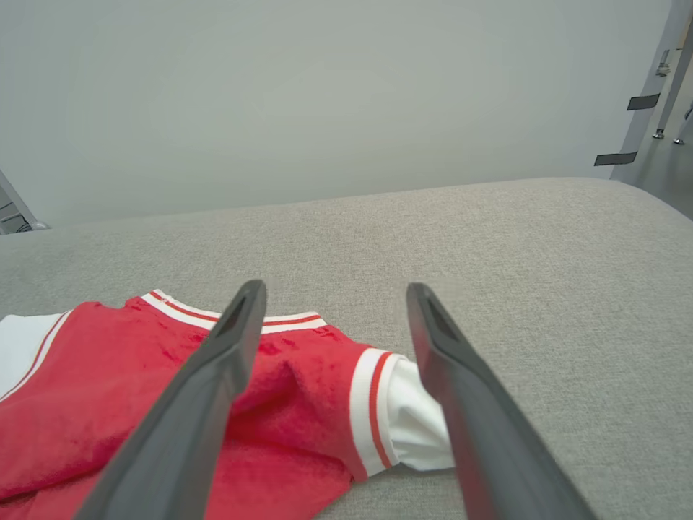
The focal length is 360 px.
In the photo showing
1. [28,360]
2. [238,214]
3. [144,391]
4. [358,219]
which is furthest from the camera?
[238,214]

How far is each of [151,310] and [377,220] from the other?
0.787 ft

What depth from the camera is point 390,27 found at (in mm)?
502

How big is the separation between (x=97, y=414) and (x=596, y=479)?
0.267 meters

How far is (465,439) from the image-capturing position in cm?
7.0

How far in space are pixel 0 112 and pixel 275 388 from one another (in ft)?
2.622

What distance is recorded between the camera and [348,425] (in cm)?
16.0

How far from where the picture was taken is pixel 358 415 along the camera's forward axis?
157 mm

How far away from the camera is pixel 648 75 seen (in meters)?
0.537

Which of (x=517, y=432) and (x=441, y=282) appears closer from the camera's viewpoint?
(x=517, y=432)

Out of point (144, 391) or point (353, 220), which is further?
point (353, 220)

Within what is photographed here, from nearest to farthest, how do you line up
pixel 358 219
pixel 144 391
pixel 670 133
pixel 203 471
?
pixel 203 471
pixel 144 391
pixel 358 219
pixel 670 133

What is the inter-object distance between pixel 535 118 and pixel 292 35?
0.404 metres

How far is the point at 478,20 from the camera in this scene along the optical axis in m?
0.497

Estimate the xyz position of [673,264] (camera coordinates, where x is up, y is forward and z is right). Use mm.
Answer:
(-4, 305, 275)

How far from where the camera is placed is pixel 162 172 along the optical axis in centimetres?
65.6

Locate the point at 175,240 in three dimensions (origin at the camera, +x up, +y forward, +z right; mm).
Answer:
(23, 392, -196)

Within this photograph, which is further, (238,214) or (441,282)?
(238,214)

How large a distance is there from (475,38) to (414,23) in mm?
91

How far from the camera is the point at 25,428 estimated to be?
0.611 ft

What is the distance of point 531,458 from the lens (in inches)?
2.43

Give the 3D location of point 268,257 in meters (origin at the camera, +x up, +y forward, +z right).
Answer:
(0.002, 0.344, -0.077)

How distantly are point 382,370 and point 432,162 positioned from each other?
21.27 inches
